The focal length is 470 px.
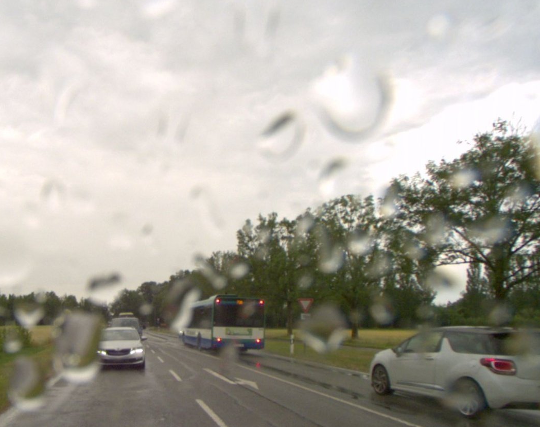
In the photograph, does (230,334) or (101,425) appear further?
(230,334)

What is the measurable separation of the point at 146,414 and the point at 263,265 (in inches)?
1668

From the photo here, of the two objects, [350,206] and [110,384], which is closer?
[110,384]

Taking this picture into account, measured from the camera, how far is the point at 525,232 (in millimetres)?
26523

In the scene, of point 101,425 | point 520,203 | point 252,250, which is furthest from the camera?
point 252,250

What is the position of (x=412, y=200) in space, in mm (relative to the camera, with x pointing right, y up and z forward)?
(6092, 317, 25652)

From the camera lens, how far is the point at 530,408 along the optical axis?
6883 millimetres

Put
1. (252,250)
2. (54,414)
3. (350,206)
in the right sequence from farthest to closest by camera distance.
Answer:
(252,250) > (350,206) > (54,414)

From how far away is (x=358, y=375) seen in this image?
50.7ft

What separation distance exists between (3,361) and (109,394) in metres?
15.0

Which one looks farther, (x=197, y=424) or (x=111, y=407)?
(x=111, y=407)

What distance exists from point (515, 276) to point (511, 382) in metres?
20.1

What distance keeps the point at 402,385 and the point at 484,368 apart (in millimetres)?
1990

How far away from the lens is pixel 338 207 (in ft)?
139

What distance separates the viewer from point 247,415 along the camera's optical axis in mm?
7823

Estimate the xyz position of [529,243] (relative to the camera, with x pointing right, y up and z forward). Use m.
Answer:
(11.35, -1.83, 26.80)

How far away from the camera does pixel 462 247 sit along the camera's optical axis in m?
28.5

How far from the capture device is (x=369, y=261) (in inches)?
1478

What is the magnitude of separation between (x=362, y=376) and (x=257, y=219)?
38.5m

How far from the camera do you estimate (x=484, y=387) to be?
772 cm

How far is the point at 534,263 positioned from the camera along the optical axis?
26.8 meters

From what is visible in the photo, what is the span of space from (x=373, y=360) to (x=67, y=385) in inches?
593

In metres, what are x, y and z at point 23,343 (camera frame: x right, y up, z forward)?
(-17.69, -8.90, 30.16)
